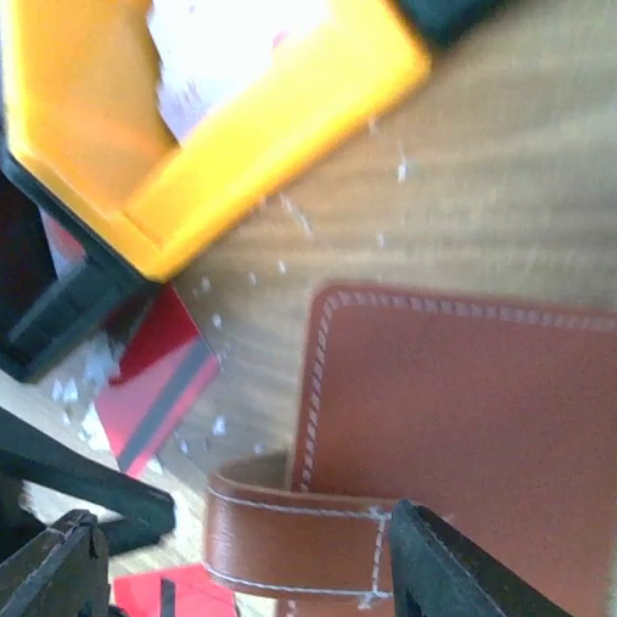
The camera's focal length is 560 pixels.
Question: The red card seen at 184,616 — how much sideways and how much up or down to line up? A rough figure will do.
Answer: Left: 3 centimeters; down: 13 centimeters.

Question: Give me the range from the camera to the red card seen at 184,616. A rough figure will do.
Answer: 23 centimeters.

